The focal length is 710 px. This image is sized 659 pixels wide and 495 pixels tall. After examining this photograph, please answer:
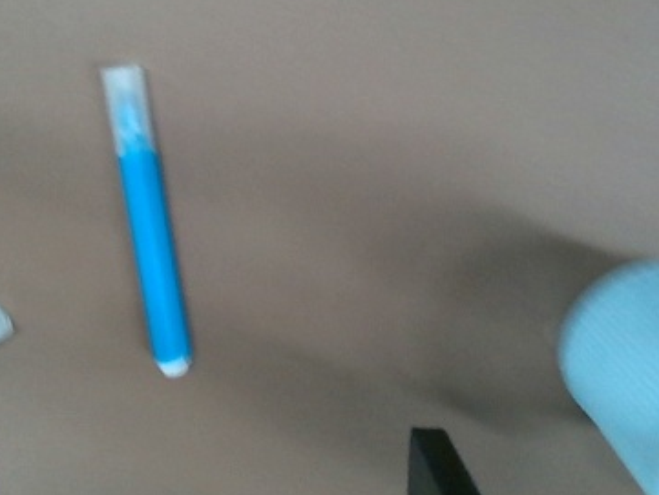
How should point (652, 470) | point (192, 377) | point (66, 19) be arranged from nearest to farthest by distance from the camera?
1. point (652, 470)
2. point (66, 19)
3. point (192, 377)

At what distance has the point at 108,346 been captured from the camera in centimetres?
31.5

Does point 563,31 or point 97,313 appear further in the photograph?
point 97,313

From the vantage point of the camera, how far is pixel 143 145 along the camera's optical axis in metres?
0.279

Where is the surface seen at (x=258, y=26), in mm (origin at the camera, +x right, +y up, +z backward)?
(-28, 88, -273)

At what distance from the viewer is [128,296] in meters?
0.308

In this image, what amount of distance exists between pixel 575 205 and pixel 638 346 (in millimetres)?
61

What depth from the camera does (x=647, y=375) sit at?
0.259 metres

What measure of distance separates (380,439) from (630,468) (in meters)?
0.110

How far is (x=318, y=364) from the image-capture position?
0.321m

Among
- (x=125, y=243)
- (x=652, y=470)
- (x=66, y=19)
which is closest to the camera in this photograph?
(x=652, y=470)

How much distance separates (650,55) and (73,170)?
0.237 m

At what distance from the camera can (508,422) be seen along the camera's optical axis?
0.333m

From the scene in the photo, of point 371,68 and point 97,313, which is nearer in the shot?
point 371,68

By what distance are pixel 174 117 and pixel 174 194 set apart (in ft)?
0.107

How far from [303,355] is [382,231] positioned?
0.219 feet

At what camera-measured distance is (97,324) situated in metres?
0.311

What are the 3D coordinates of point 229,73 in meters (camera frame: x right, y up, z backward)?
(-0.041, 0.070, -0.278)

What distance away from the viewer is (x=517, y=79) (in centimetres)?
28.4

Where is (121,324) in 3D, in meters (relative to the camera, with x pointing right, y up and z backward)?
(-0.093, -0.034, -0.312)

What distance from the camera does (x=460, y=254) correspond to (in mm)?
306

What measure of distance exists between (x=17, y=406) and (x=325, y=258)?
161mm

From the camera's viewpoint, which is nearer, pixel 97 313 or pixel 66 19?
pixel 66 19
